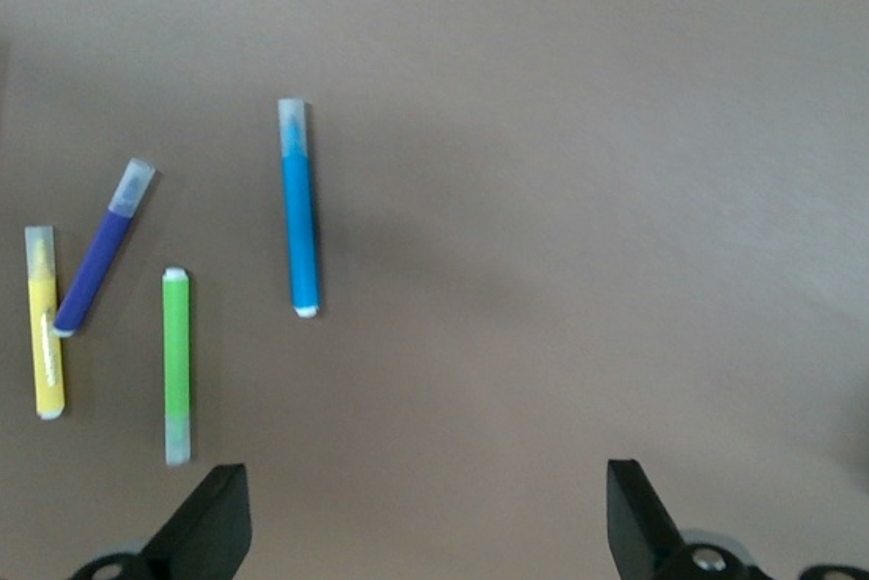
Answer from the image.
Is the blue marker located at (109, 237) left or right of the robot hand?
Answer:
Left.
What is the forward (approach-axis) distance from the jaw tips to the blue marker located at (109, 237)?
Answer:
23.0cm.
